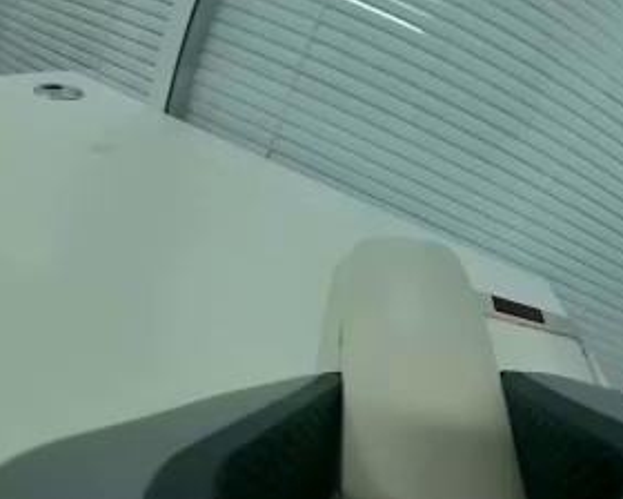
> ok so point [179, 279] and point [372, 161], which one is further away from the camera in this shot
point [372, 161]
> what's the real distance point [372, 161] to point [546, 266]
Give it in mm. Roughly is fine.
310 mm
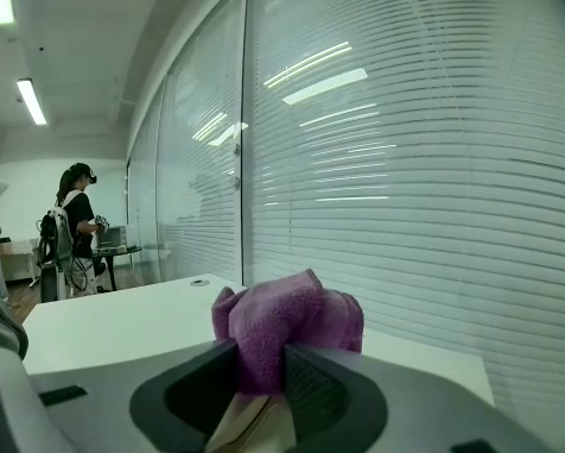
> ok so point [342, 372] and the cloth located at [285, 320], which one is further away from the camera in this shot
the cloth located at [285, 320]
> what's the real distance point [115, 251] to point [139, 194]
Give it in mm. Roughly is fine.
809 mm
